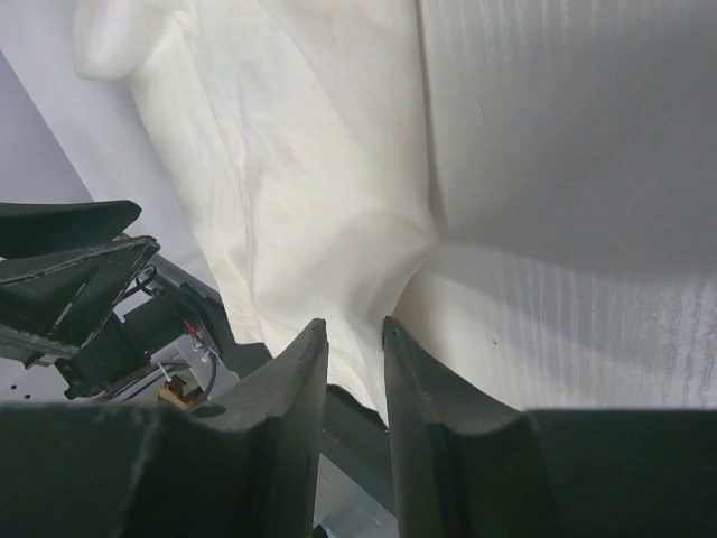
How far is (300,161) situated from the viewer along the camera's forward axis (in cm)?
16.8

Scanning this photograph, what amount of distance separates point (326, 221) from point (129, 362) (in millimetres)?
441

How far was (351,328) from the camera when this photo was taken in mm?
187

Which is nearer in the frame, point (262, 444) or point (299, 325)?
point (262, 444)

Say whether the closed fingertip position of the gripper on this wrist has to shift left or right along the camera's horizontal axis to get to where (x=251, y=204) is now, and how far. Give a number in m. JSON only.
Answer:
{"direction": "left", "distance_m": 0.050}

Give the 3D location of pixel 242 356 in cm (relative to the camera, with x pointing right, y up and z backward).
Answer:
(-12.6, -8.8, -47.0)

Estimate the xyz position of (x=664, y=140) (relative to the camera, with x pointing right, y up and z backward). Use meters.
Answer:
(0.061, 0.027, -0.086)

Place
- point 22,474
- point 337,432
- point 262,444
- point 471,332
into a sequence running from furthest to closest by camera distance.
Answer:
1. point 337,432
2. point 471,332
3. point 262,444
4. point 22,474

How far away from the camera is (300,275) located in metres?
0.20

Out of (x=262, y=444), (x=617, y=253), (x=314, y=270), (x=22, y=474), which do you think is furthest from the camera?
(x=314, y=270)

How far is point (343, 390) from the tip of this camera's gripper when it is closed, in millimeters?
166

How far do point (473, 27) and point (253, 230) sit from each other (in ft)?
0.46

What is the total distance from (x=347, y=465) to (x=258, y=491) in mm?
359

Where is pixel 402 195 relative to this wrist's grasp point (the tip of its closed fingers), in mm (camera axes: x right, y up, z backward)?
(15, 42, 12)

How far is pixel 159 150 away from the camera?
0.29m

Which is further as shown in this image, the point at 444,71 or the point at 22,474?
the point at 444,71

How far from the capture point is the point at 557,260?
4.70 inches

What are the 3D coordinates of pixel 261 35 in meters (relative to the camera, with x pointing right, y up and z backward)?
(-0.033, 0.080, -0.145)

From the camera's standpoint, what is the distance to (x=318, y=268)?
7.56 inches

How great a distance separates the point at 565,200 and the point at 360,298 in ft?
0.30

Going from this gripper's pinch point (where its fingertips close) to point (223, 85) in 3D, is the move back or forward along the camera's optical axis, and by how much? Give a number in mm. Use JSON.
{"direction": "forward", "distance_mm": 34}

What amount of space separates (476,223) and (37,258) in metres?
0.24

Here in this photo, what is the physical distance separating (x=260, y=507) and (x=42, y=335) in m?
0.25

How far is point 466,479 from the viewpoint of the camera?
5.1cm

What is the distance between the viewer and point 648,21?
0.08 meters

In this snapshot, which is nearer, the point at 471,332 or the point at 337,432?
the point at 471,332

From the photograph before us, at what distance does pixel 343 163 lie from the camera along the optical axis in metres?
0.15
